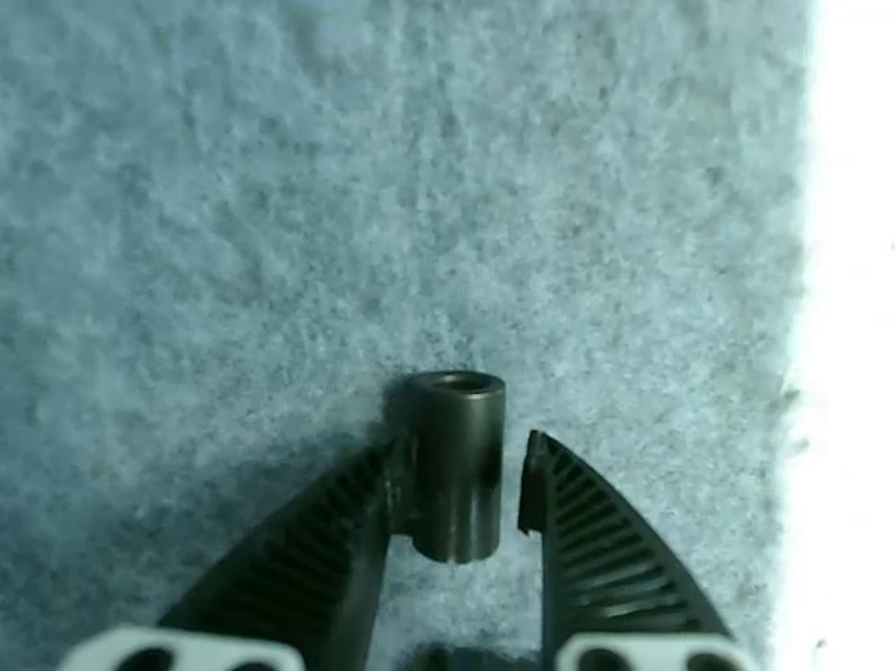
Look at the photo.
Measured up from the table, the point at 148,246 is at 0 mm.
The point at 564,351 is 0 mm above the table.
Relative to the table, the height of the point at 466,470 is 17 mm.
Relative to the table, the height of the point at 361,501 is 26 mm.
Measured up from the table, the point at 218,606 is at 44 mm.
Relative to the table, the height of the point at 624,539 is 43 mm.
